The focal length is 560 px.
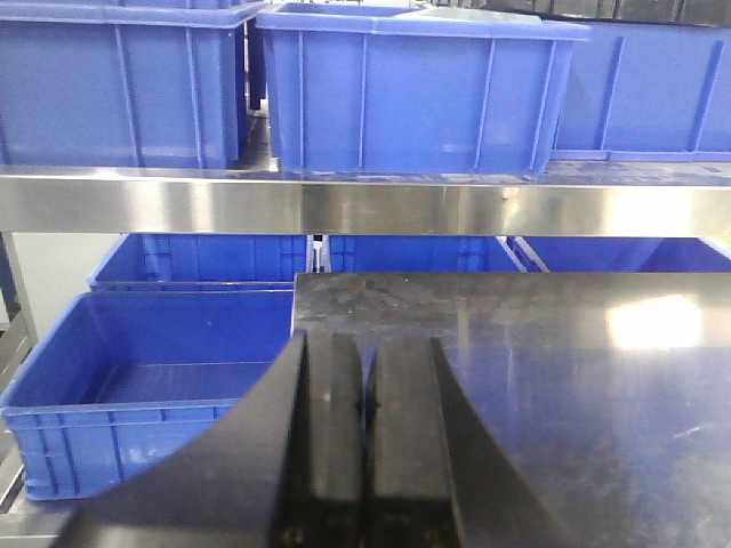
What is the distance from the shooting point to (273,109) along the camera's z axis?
61.1 centimetres

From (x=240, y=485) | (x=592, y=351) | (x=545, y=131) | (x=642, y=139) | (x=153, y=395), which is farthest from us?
(x=153, y=395)

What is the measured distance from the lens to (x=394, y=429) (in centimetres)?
8.6

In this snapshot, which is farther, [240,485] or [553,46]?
[553,46]

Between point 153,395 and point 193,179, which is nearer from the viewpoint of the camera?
point 193,179

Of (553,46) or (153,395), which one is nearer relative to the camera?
(553,46)

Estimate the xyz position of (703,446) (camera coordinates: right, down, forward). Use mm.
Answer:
(243, 137, 393)

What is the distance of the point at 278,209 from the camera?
22.74 inches

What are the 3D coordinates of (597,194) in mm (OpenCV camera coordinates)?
(259, -57, 598)

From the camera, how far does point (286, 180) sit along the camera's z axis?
57.0 centimetres

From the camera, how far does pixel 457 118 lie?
616 mm

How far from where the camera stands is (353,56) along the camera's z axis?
1.899ft

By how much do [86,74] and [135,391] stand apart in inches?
21.42

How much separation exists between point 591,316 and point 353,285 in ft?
0.769

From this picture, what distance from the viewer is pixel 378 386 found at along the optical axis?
9.7 cm

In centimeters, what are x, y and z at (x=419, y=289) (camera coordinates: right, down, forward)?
(7.0, 4.2, 58.1)

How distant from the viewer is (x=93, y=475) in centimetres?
76.1

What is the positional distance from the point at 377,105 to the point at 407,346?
0.525 m

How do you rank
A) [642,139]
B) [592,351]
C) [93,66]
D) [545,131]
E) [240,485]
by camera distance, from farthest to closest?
[642,139], [545,131], [93,66], [592,351], [240,485]

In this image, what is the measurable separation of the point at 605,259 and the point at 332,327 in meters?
0.779

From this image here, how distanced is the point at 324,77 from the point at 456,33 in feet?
0.456

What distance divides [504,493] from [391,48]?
0.559m

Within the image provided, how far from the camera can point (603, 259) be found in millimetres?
1098
